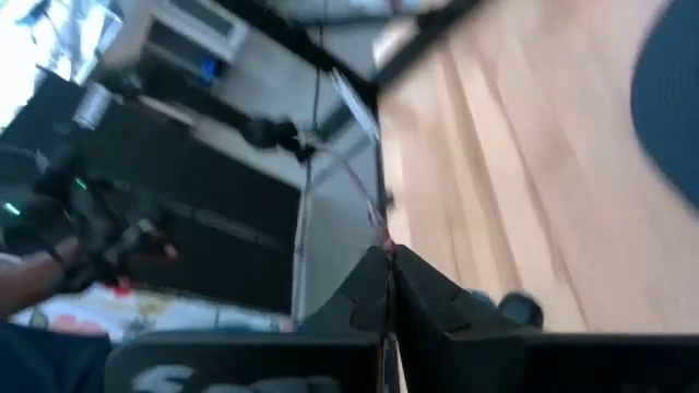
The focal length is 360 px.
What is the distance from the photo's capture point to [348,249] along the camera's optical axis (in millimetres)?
2098

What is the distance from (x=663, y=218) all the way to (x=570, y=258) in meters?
0.08

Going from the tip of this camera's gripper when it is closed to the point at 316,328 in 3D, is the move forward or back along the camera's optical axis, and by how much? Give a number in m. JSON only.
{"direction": "back", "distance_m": 0.052}

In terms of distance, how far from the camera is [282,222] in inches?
100.50

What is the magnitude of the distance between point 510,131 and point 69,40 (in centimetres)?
557.3

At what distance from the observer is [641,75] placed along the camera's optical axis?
337 millimetres

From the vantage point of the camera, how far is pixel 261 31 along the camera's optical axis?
2.012 ft

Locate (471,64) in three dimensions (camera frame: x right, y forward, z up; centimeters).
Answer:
(18.6, 54.4, 20.7)

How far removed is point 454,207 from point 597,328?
0.21m

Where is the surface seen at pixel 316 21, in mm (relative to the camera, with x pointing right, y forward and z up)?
(-60, 607, 307)

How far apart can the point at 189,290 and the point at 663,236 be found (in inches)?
80.87

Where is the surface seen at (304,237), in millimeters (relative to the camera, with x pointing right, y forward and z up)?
(-342, 2587, -283)

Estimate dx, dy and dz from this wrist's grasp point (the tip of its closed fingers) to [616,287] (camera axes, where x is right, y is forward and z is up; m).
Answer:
(0.215, 0.187, -0.057)

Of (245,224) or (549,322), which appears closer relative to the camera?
(549,322)

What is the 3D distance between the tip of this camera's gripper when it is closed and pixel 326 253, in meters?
2.20

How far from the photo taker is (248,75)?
17.553 ft

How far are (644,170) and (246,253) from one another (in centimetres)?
218.8

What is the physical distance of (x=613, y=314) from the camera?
0.952 ft

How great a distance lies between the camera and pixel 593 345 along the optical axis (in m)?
0.03

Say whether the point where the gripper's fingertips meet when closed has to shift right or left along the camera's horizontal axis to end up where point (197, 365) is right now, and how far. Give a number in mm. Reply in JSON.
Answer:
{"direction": "left", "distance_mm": 26}

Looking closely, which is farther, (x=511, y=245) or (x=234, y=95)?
(x=234, y=95)

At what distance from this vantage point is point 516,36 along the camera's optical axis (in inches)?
19.30

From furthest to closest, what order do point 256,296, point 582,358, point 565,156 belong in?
point 256,296 > point 565,156 > point 582,358

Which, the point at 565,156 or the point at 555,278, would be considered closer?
the point at 555,278

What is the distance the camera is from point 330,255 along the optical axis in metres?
2.23

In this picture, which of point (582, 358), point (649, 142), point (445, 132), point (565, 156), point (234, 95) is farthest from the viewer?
point (234, 95)

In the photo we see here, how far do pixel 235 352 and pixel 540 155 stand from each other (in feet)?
1.41
